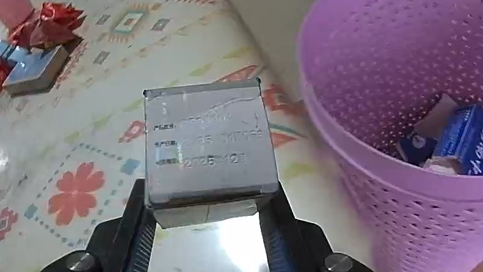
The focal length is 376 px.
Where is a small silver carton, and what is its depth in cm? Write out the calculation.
Location: (209, 154)
Edge pixels: (145, 159), (272, 145)
Apparent size = sqrt((272 - 145)**2 + (159 - 145)**2) = 128 px
Physical size ~ 3.3 cm
Distance = focal length * physical size / apparent size = 376 * 3.3 / 128 = 9.7 cm
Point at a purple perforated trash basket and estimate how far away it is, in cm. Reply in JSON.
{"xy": [425, 50], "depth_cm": 30.4}
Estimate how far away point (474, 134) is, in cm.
28.0
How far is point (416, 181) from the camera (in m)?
0.147
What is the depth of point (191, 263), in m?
0.186
